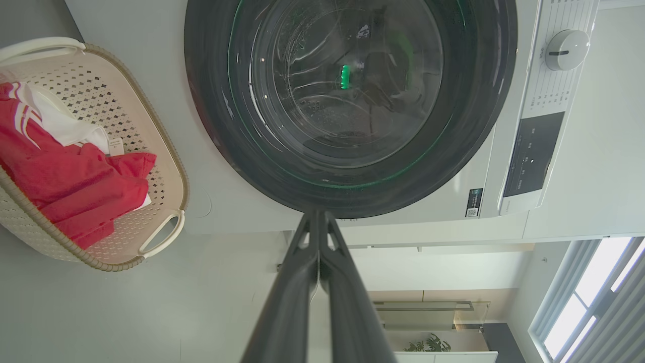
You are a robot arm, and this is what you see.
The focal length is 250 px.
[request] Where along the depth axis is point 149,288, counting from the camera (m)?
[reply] 0.509 metres
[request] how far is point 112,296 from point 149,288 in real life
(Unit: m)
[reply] 0.089 metres
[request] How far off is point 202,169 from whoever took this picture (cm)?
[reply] 47.4 centimetres
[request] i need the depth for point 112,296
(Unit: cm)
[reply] 42.3 centimetres
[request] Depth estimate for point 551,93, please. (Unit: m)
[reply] 0.316 metres
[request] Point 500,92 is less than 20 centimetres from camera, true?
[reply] no
